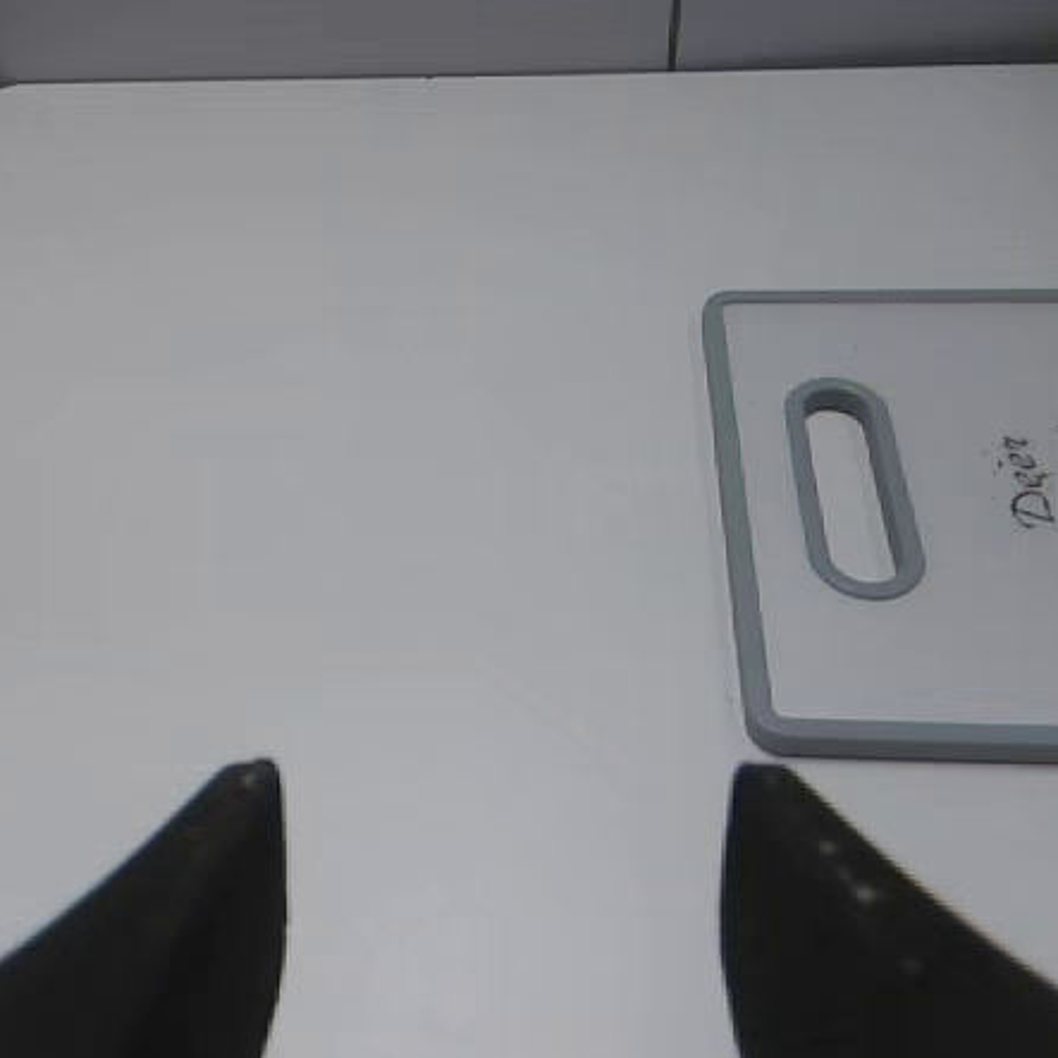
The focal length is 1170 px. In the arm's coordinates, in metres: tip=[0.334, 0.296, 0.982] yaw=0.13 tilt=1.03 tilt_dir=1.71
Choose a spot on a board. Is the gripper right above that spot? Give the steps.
Board: pixel (741, 550)
Spot straight below the gripper: below the image
Error right in the image ≈ 0.090 m
Error up in the image ≈ 0.218 m
Image right, in the arm's axes = (cos(yaw), sin(yaw)) = (cos(0.13), sin(0.13)) = (0.992, 0.130)
Image up, in the arm's axes = (-sin(yaw), cos(yaw)) = (-0.130, 0.992)
Move = error right · image right + error up · image up = 0.090 · (0.992, 0.130) + 0.218 · (-0.130, 0.992) = (0.061, 0.228) m
Goal = tip + move = (0.334, 0.296) + (0.061, 0.228) = (0.395, 0.524) m
Distance to move = √(0.061² + 0.228²) = 0.236 m
Lined up (within 0.02 m)? 0.236 ≥ 0.02, so no
